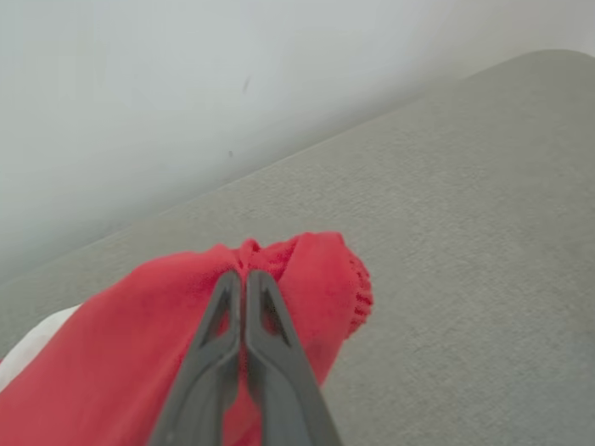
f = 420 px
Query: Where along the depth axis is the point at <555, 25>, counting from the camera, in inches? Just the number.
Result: 25.2
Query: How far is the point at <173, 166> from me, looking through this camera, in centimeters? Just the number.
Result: 45.9
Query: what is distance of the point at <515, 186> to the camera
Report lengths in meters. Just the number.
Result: 0.389
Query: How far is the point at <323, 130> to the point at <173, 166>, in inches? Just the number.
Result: 7.8
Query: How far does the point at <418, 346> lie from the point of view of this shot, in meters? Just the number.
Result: 0.284
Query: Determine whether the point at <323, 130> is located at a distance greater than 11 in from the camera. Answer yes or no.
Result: Yes.
